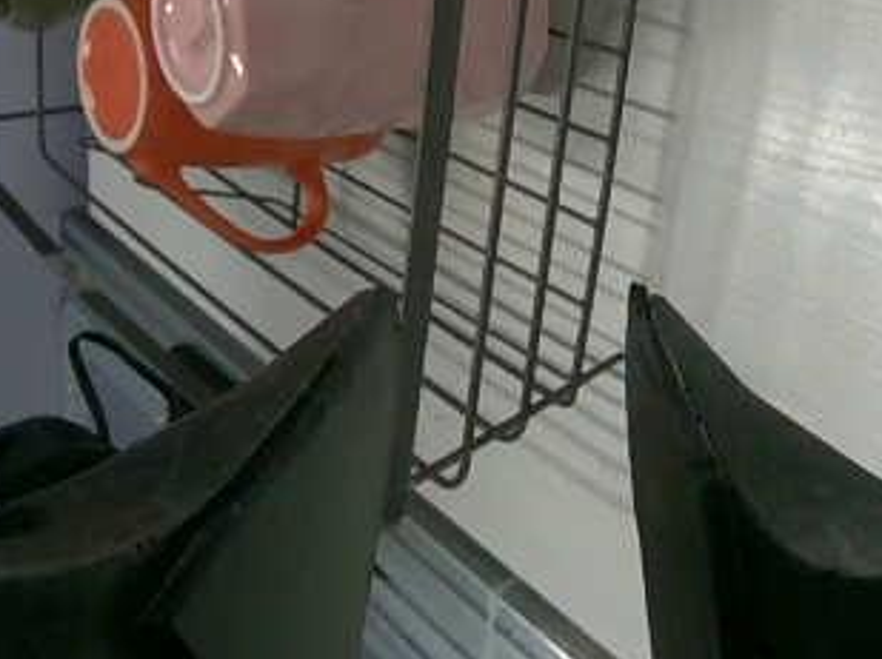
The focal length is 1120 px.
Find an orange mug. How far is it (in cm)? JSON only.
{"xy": [141, 118], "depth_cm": 39.6}
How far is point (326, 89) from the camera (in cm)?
34.2
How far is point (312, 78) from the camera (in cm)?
33.6
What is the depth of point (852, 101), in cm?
32.9
